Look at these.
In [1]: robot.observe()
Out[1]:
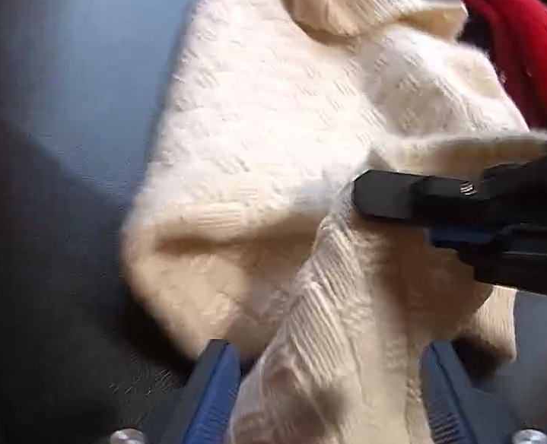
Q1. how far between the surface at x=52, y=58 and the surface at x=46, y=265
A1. 15.9 cm

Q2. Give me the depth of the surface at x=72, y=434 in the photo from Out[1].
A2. 16.5 cm

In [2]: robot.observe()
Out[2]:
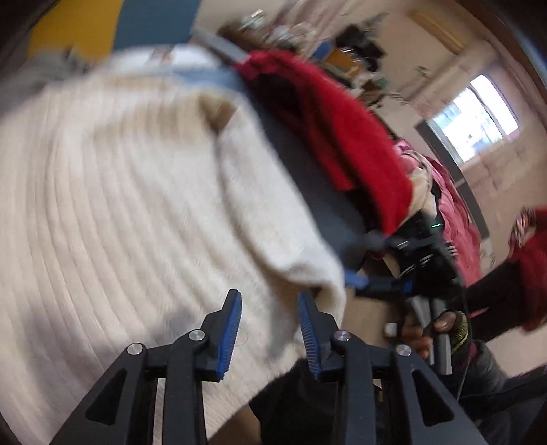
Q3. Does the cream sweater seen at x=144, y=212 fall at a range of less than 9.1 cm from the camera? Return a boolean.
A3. false

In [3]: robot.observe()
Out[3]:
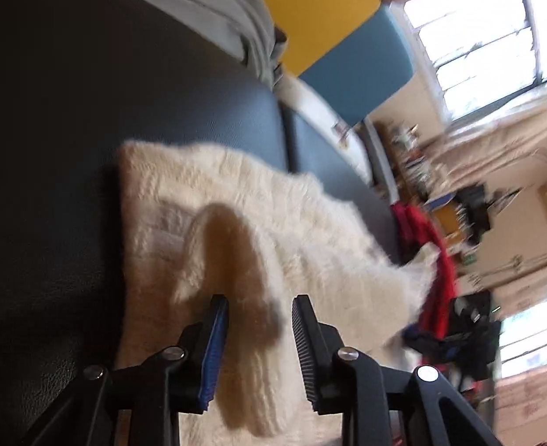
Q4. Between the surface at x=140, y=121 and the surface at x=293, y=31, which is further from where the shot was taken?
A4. the surface at x=293, y=31

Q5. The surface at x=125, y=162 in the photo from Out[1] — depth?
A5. 25.7 cm

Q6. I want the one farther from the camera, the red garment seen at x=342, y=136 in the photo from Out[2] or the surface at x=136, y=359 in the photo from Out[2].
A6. the red garment seen at x=342, y=136 in the photo from Out[2]

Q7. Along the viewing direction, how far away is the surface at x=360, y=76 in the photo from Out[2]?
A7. 150.5 cm

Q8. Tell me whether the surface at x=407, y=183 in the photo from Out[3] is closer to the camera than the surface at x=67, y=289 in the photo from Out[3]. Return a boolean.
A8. false

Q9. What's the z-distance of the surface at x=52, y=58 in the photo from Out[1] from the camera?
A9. 28.1 cm

